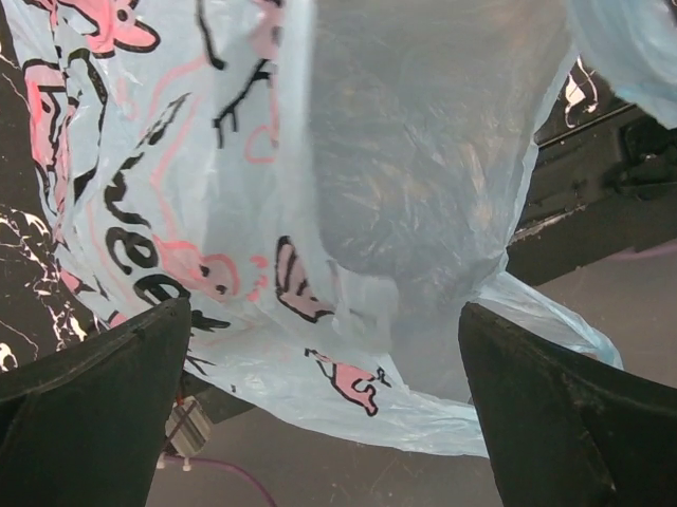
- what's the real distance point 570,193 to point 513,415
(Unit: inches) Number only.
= 13.8
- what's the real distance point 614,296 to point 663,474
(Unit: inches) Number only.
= 17.0
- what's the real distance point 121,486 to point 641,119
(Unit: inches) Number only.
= 17.5
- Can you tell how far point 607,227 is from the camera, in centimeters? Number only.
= 41.2
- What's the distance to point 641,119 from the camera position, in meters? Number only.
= 0.382
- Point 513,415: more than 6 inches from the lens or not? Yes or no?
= No
